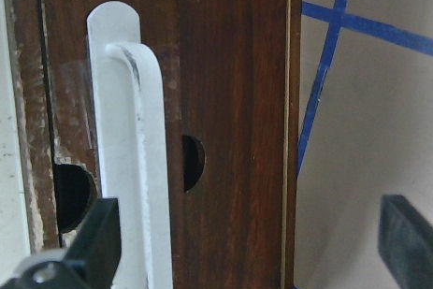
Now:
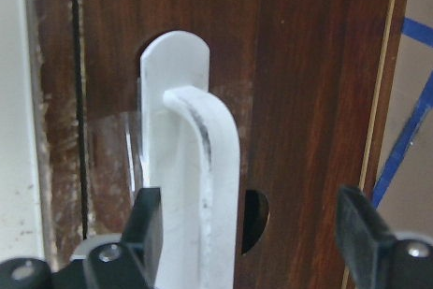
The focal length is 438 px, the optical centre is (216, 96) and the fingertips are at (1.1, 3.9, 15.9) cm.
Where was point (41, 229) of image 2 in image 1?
[18, 152]
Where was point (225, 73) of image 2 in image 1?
[155, 36]
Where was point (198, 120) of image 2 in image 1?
[129, 55]
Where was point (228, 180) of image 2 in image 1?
[154, 99]
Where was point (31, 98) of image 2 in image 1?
[8, 47]
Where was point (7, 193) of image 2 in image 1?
out of view
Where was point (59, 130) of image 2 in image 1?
[29, 71]
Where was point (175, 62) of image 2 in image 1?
[113, 23]
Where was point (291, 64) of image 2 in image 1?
[209, 33]
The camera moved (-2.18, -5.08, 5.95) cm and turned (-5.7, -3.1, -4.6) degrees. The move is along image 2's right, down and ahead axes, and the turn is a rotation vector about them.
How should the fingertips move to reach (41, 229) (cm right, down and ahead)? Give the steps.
Same point in image 1: (18, 152)
Lens distortion: small
Corrected for the turn = (18, 152) rotated by (5.7, 3.1, 4.6) degrees = (45, 93)
Shift in y = 93 - 229 = -136 px
Pixels from centre = 93 - 96 = -3 px
Depth = (focal length * move down - pixels from centre * move ahead) / shift = (438 * (-5.08) - (-3) * 5.95) / (-136) = (-2225.04 - (-17.85)) / (-136) = -2207.19 / (-136) = 16.2 cm
Right of the camera = (x - centre x) * depth / focal length = (41 - 216) * 16.2 / 438 = -6.5 cm
Down from the camera = (y - centre y) * depth / focal length = (229 - 96) * 16.2 / 438 = 4.9 cm
From the fingertips = (right, down, depth) - fingertips = (-6.5, 4.9, 16.2) - (1.1, 3.9, 15.9) = (-7.6, 1.0, 0.3) cm
If I closed now, would that point be between the fingertips? no
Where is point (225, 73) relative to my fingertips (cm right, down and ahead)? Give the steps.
Same point in image 1: (155, 36)
Lens distortion: small
Corrected for the turn = (155, 36) rotated by (5.7, 3.1, 4.6) degrees = (185, -12)
Shift in y = -12 - 73 = -85 px
Pixels from centre = -12 - 96 = -108 px
Depth = (focal length * move down - pixels from centre * move ahead) / shift = (438 * (-5.08) - (-108) * 5.95) / (-85) = (-2225.04 - (-642.6)) / (-85) = -1582.44 / (-85) = 18.6 cm
Right of the camera = (x - centre x) * depth / focal length = (225 - 216) * 18.6 / 438 = 0.4 cm
Down from the camera = (y - centre y) * depth / focal length = (73 - 96) * 18.6 / 438 = -1.0 cm
From the fingertips = (right, down, depth) - fingertips = (0.4, -1.0, 18.6) - (1.1, 3.9, 15.9) = (-0.7, -4.9, 2.7) cm
If I closed now, would that point be between the fingertips? no
